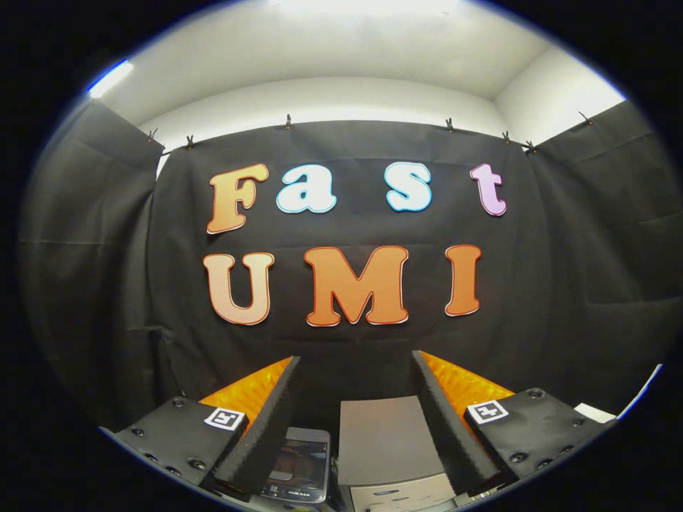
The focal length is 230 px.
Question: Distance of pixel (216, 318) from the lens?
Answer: 81.1cm

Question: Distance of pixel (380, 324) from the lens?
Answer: 75.7cm

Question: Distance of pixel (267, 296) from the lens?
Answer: 79.1cm

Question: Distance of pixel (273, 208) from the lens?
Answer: 86.3cm

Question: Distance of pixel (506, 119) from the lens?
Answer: 112.8cm

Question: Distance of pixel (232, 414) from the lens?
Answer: 6.4cm

